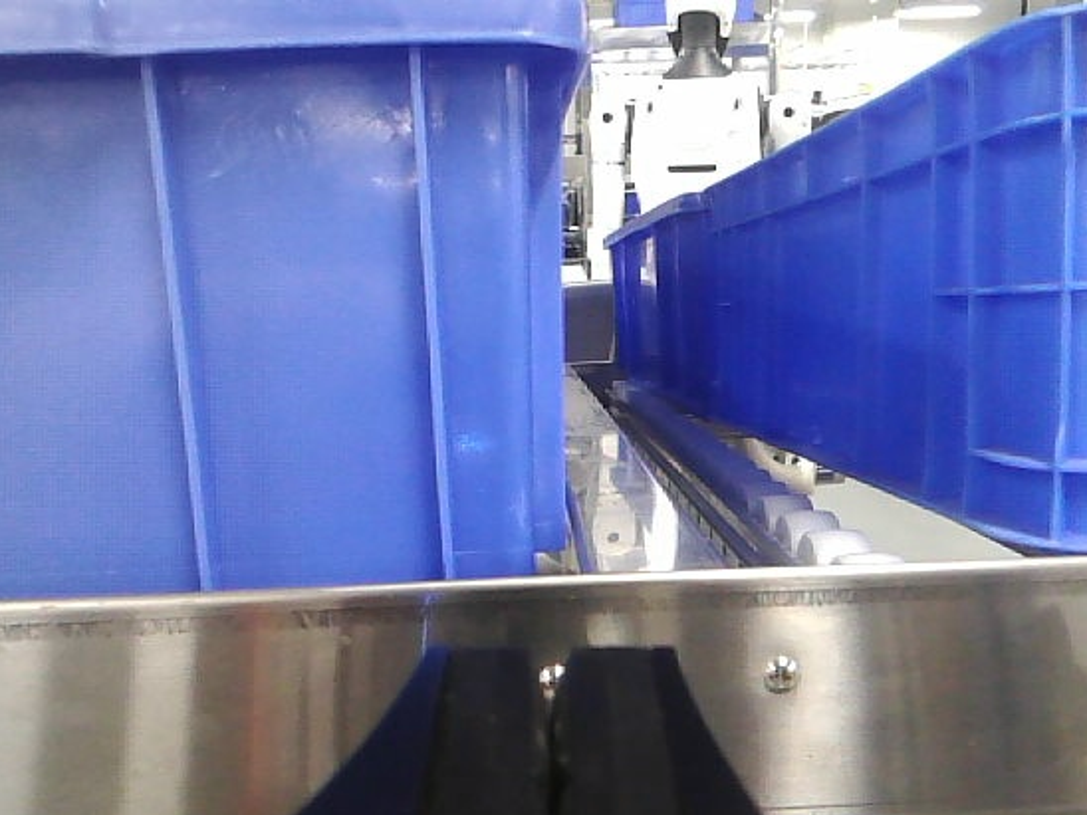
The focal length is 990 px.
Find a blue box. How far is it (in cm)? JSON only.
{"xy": [945, 312], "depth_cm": 34.8}
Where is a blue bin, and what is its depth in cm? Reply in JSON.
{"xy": [241, 242], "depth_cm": 25.1}
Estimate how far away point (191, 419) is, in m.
0.25
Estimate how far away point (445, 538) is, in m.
0.27
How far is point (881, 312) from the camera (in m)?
0.40
